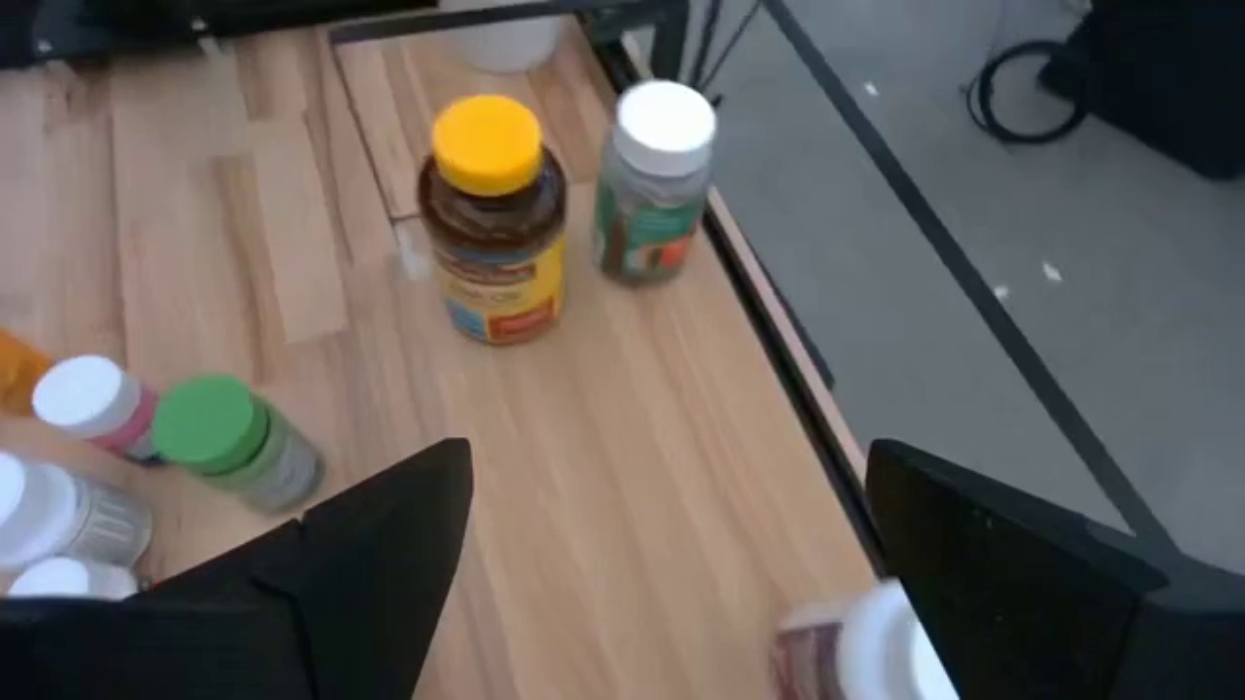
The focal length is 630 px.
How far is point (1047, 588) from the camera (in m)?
0.068
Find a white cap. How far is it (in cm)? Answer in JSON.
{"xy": [668, 119], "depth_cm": 31.6}
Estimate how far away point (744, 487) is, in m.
0.353
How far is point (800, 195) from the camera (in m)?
1.574
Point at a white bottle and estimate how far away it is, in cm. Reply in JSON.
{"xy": [67, 516], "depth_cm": 29.4}
